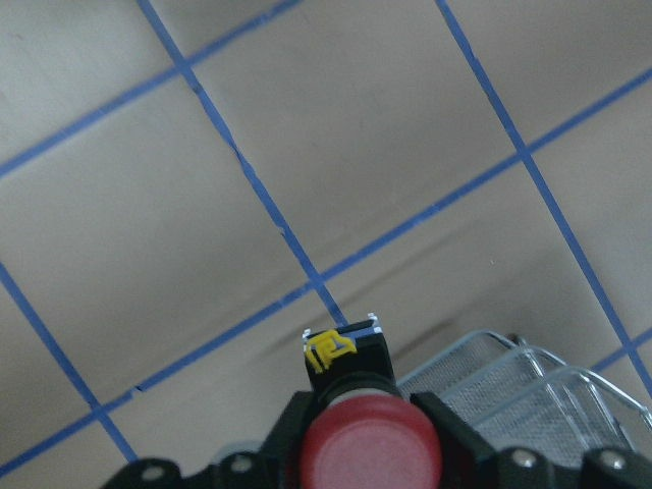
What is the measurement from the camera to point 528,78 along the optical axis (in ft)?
1.517

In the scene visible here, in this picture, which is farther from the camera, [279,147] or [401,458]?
[279,147]

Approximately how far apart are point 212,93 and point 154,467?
0.386 m

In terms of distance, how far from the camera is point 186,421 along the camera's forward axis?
0.457 metres

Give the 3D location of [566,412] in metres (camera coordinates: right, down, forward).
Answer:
(0.237, 0.167, 0.470)

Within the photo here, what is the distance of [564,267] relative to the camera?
1.571 ft

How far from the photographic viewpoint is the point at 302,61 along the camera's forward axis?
44.2 centimetres

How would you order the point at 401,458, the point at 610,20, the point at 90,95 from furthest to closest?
1. the point at 610,20
2. the point at 90,95
3. the point at 401,458

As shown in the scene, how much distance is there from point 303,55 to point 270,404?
335mm

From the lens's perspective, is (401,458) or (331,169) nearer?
(401,458)

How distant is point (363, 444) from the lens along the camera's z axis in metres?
0.122

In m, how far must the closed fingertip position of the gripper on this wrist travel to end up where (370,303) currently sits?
0.305

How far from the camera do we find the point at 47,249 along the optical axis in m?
0.434

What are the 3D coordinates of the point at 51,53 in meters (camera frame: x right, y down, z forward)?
(-0.248, -0.171, 0.422)

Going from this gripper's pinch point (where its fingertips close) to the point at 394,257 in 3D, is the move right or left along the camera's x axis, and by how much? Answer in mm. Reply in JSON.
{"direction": "right", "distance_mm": 53}

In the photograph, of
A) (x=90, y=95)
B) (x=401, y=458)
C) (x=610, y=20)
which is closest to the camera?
(x=401, y=458)

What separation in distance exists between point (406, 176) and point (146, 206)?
0.812 ft

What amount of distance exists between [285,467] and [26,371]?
42.9 cm

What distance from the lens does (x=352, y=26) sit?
0.444 meters

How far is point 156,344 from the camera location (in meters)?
0.449

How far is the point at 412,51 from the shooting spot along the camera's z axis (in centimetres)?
45.1

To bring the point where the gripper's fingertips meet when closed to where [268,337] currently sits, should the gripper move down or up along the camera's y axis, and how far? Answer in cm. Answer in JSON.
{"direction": "down", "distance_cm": 3.2}

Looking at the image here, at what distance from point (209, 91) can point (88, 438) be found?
0.348 metres

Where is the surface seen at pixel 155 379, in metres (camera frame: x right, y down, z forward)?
(-0.165, 0.129, 0.452)

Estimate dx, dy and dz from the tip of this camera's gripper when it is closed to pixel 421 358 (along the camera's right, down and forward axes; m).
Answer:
(0.081, 0.056, 0.313)

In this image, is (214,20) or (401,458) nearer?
(401,458)

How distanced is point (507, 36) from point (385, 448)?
45.0 cm
